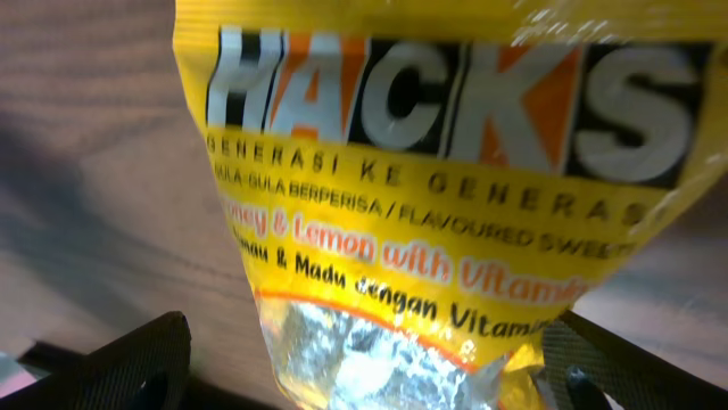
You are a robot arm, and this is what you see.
Up or down from the gripper's aim in the wrist cam: how far to the yellow snack packet? (in mm)

55 up

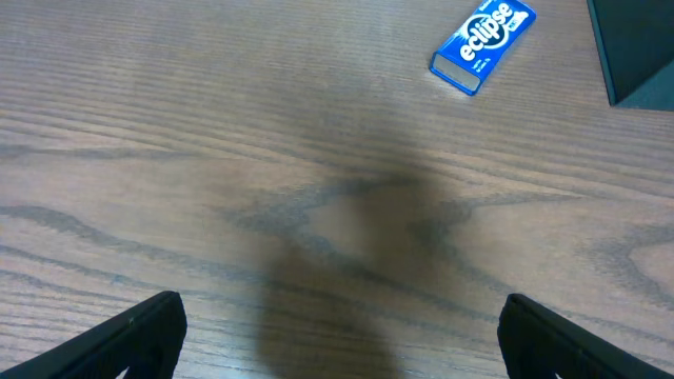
Up or down from the gripper's aim in the wrist cam: how far to the blue Eclipse gum pack? (in mm)

50 up

